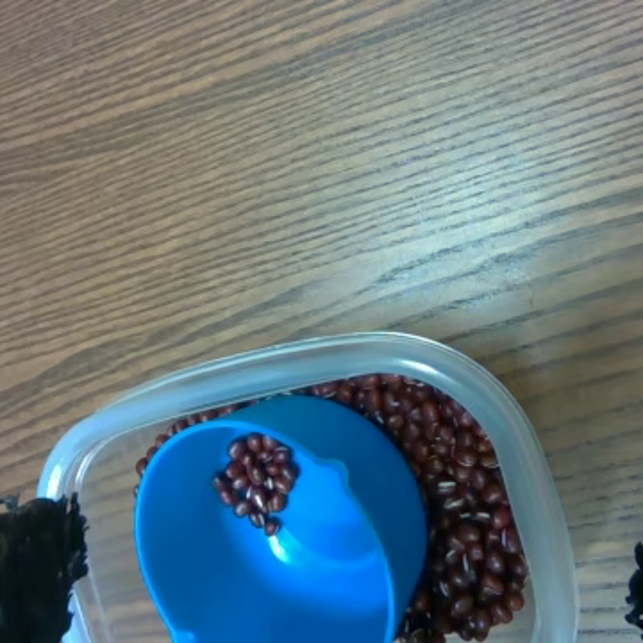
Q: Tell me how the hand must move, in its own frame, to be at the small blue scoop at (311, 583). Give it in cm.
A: It's 2.0 centimetres to the left, 9.6 centimetres down and 7.3 centimetres forward.
